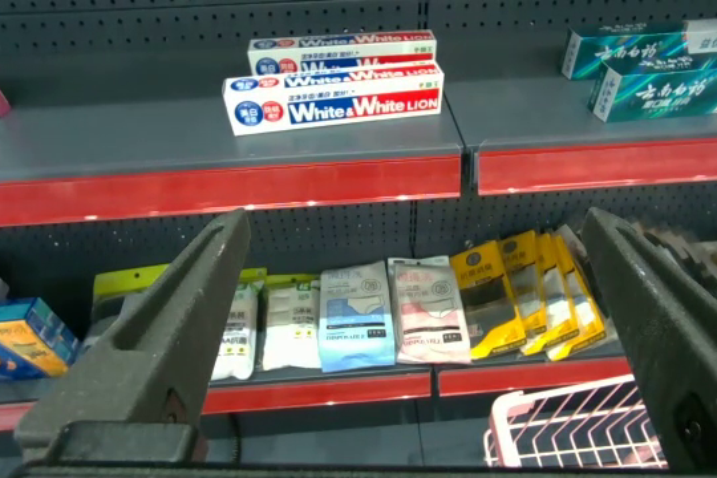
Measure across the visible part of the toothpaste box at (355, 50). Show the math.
Physical size ≈ 20.6 cm
Endpoints: (248, 58), (435, 45)
Size in the image = √((435 − 248)² + (58 − 45)²) = 187 px
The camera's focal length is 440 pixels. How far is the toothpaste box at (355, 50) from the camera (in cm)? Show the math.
Distance from the camera = focal length × physical size ÷ size in the image = 440 × 20.6 ÷ 187 = 48.5 cm
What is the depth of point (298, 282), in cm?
81.6
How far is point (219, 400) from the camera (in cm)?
69.7
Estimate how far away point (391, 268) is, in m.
0.803
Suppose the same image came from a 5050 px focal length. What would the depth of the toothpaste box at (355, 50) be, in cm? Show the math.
Distance from the camera = focal length × physical size ÷ size in the image = 5050 × 20.6 ÷ 187 = 556.3 cm
